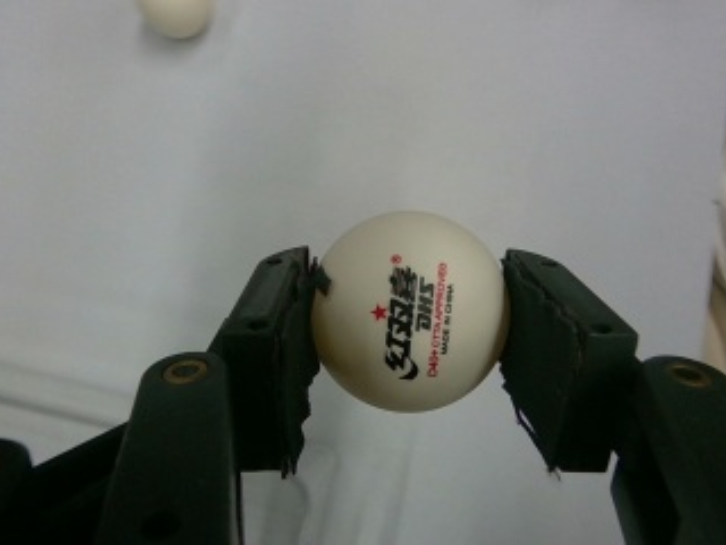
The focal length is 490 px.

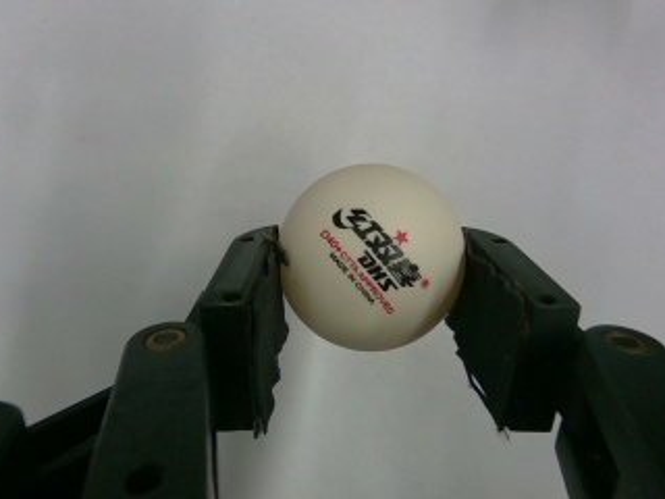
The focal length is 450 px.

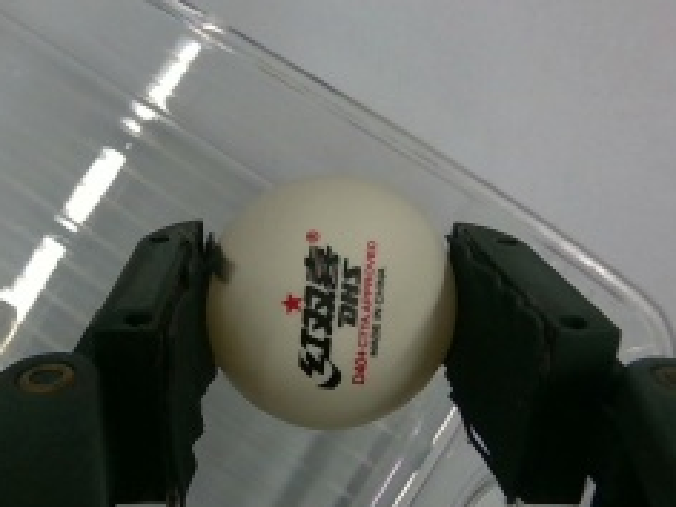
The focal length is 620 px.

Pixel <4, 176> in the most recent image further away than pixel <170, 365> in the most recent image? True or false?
true
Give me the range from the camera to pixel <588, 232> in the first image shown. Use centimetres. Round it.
25 centimeters
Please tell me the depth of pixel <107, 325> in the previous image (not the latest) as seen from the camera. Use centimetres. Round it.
16 centimeters
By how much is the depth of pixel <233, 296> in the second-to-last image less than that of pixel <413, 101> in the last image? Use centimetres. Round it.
11 centimeters
